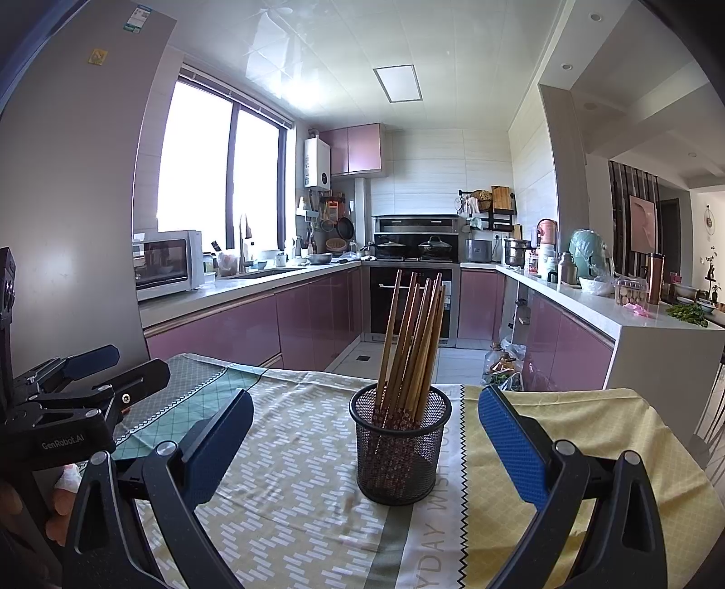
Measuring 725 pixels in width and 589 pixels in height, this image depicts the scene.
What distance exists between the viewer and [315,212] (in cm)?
260.5

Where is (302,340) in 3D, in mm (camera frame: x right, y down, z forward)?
(-353, 154, 1589)

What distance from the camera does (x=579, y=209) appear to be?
1.324 meters

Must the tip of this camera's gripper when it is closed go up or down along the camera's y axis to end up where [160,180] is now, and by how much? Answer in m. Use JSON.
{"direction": "up", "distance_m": 0.779}

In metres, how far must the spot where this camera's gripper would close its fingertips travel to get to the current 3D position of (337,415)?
0.266

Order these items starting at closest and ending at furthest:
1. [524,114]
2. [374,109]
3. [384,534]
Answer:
[384,534], [524,114], [374,109]

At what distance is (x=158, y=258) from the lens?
814 millimetres

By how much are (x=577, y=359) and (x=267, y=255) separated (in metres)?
2.018

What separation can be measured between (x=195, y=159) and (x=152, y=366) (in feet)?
6.105

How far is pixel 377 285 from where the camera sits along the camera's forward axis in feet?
8.356

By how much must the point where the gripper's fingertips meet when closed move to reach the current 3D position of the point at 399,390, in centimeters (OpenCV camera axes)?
(3.4, 3.9, 13.4)

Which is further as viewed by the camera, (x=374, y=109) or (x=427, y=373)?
(x=374, y=109)

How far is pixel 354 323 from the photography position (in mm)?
2547

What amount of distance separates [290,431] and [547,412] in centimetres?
36.3

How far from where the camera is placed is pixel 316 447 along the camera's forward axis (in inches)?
11.92

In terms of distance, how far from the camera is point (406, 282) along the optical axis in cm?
247.8

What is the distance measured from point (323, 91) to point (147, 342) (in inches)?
87.89

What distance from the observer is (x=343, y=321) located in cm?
227.1

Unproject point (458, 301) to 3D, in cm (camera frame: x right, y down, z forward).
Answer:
(84.6, -11.1, 238.5)

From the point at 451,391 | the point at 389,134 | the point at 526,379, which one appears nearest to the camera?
the point at 451,391

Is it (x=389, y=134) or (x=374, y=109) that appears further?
(x=389, y=134)

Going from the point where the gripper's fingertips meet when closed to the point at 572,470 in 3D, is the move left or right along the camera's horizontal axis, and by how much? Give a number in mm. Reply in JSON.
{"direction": "right", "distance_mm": 59}

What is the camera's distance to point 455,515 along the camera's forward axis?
0.194 meters

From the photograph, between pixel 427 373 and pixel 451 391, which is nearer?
pixel 427 373

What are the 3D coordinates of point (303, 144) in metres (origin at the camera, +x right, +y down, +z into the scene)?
(-0.596, -1.685, 2.365)

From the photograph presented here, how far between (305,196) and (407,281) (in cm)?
127.5

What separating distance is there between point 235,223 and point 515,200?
8.769 feet
